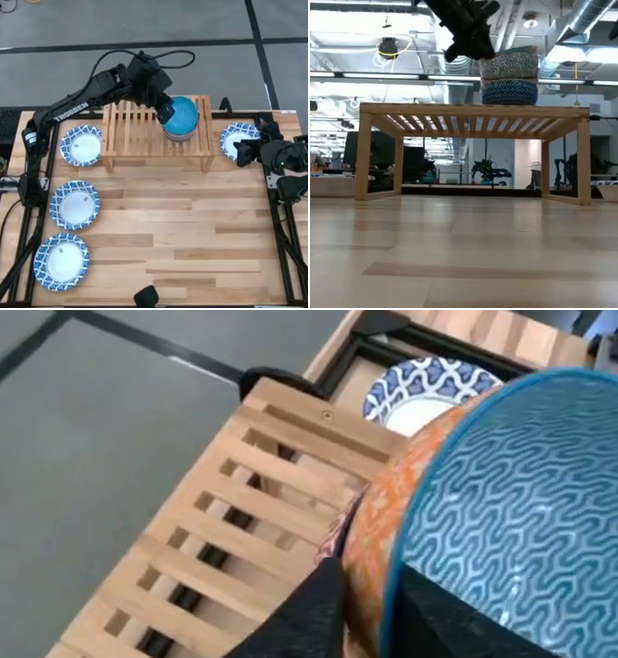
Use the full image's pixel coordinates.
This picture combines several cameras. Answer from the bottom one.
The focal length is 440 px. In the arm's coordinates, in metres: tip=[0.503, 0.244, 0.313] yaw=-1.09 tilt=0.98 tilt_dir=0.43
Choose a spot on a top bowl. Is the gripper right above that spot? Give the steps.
Top bowl: at (562, 511)
Going straight down, the gripper lands at: (362, 578)
Gap right in the picture ≈ 0.070 m
Gap up in the picture ≈ 0.033 m
Picture right, in the arm's axes = (cos(yaw), sin(yaw)) = (cos(-1.09), sin(-1.09)) = (0.462, -0.887)
Picture up, in the arm's axes = (-sin(yaw), cos(yaw)) = (0.887, 0.462)
Move = gap right × picture right + gap up × picture up = 0.070 × (0.462, -0.887) + 0.033 × (0.887, 0.462) = (0.062, -0.047) m
Target = tip + move = (0.503, 0.244) + (0.062, -0.047) = (0.565, 0.197) m
Length of the move = √(0.062² + (-0.047)²) = 0.078 m
Lined up (within 0.02 m)? 0.078 ≥ 0.02, so no
